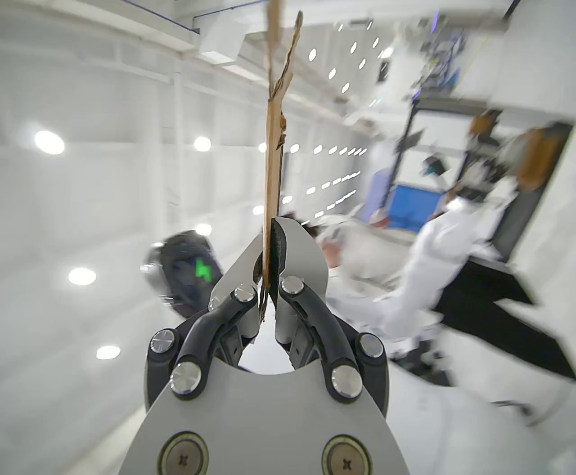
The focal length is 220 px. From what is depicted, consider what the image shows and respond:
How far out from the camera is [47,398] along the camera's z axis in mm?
2616

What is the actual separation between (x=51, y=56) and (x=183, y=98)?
1774 mm

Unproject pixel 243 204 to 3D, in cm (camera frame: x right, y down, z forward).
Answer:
(-73.4, -52.8, 494.5)

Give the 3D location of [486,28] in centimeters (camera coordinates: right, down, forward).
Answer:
(331.7, -309.8, 282.1)

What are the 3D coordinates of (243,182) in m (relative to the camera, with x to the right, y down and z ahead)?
(-0.727, -1.007, 4.835)

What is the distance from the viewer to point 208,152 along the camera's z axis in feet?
13.802

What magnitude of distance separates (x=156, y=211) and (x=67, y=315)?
6.193ft

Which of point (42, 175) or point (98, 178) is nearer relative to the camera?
point (42, 175)

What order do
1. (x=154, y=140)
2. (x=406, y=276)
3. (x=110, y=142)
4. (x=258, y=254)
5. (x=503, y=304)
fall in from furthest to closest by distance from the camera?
(x=154, y=140), (x=110, y=142), (x=503, y=304), (x=406, y=276), (x=258, y=254)

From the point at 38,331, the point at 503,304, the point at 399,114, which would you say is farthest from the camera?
the point at 399,114

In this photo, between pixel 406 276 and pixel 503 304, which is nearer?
pixel 406 276

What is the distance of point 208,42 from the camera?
11.609ft

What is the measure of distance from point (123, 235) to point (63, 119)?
69.53 inches

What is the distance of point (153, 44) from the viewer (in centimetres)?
334.7

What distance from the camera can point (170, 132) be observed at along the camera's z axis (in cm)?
372.8

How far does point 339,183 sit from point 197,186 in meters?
4.153

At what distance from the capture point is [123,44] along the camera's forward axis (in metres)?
3.071

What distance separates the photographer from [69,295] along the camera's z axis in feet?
9.163

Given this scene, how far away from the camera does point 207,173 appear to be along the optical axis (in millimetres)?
4264

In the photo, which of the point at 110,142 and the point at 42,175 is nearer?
the point at 42,175

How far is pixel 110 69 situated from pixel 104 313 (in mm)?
3580

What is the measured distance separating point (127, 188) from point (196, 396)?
13.498 ft

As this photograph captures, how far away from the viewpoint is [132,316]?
3.345 m
